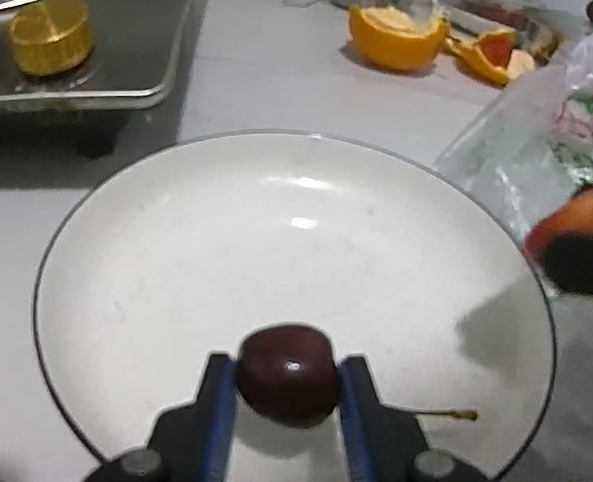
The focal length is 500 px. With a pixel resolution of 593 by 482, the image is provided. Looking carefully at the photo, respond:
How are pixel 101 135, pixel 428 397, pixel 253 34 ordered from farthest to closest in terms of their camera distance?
pixel 253 34 > pixel 101 135 > pixel 428 397

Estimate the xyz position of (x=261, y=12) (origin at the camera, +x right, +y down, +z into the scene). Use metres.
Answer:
(-0.038, -0.262, 0.519)

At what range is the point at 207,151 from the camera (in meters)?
0.221

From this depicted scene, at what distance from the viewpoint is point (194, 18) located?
47.8 centimetres

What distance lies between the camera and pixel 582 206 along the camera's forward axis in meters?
0.129

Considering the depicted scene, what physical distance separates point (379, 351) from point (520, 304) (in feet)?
0.190

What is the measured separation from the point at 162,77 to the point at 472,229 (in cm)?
15.1

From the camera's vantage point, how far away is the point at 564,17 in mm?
461

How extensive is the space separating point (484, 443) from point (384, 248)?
0.347 ft

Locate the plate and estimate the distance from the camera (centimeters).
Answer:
(205,228), 21.3 centimeters

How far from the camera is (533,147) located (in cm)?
28.9

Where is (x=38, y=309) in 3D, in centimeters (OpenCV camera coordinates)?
(-8.0, 2.1, 13.6)

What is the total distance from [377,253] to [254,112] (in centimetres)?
15.3

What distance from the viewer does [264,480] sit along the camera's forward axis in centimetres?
12.8

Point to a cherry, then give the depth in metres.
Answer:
(286, 385), 0.111 metres

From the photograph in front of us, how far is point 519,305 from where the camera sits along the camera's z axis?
0.175 metres

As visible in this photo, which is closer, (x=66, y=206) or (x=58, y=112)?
(x=58, y=112)

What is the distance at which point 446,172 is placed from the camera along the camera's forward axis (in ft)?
0.798

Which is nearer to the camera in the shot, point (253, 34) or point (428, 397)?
point (428, 397)
